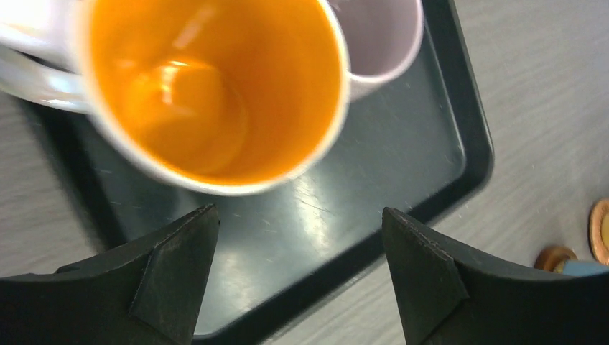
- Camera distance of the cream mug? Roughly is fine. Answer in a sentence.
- Seen from the camera, the cream mug lies at a depth of 19 centimetres.
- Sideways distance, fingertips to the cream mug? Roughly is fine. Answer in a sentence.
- I need to move sideways to line up with the cream mug, and the move is 6 centimetres left.
